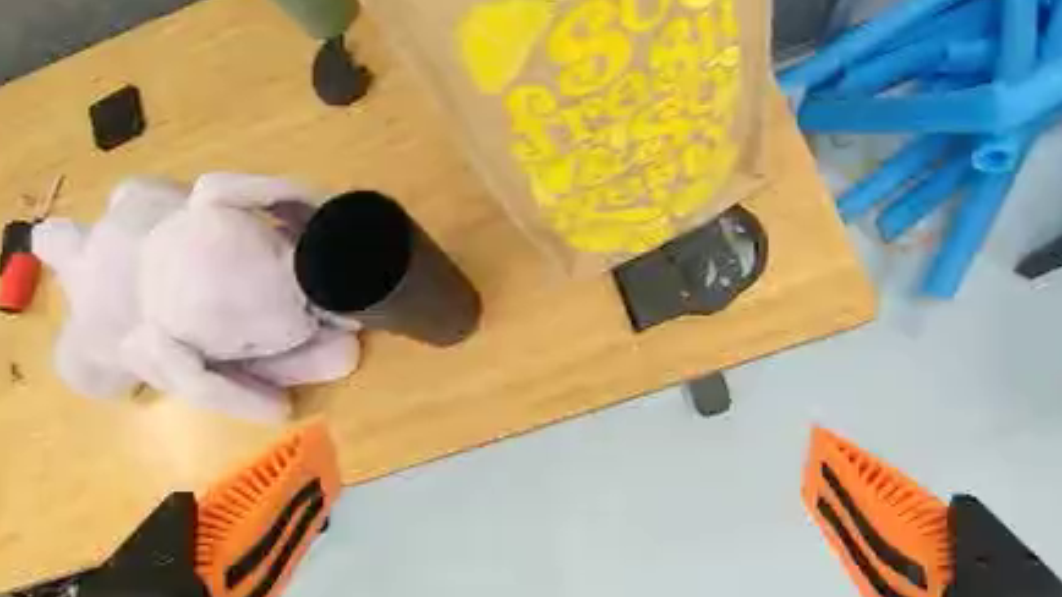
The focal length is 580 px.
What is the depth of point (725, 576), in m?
1.117
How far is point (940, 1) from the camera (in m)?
1.104
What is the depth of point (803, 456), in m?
1.148
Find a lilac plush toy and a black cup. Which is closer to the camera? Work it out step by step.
Lilac plush toy: pixel (189, 304), depth ≈ 41.3 cm
Black cup: pixel (368, 265), depth ≈ 46.8 cm
Depths: 41.3 < 46.8
Closer: lilac plush toy
